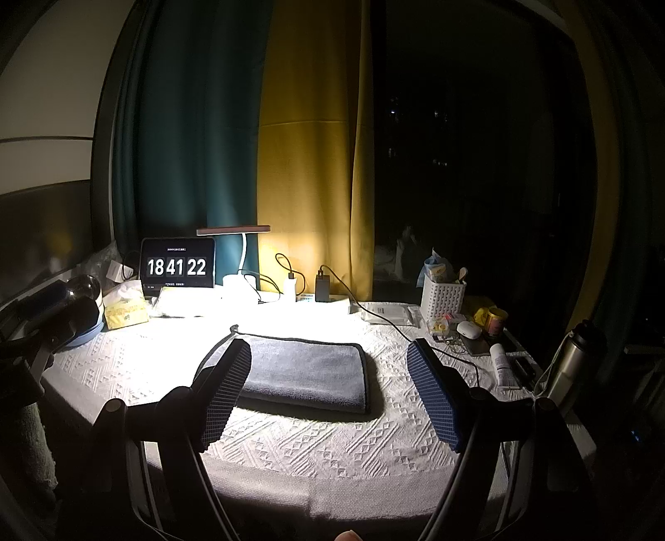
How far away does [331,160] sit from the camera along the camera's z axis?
581 mm

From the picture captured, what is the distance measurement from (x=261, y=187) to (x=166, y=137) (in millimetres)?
367

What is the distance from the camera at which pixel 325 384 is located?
39.6 cm

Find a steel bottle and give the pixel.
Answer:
[575, 358]

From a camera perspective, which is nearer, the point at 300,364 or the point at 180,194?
the point at 300,364

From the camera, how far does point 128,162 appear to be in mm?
562

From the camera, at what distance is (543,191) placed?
2.169 feet

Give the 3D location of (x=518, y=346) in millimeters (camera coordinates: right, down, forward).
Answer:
(466, 185, 489)

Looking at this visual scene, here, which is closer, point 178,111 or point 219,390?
point 219,390

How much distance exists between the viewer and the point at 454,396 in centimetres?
7.2

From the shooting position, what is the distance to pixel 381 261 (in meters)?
0.716

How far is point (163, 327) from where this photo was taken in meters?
0.510

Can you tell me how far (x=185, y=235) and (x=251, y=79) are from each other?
0.508 m

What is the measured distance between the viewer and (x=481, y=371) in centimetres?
42.8

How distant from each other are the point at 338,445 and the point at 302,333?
306mm

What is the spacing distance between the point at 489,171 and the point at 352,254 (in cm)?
51.7

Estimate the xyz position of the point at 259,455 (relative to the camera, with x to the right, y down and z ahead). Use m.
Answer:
(-0.093, 0.242, 0.265)

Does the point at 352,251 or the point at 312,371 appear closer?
the point at 312,371
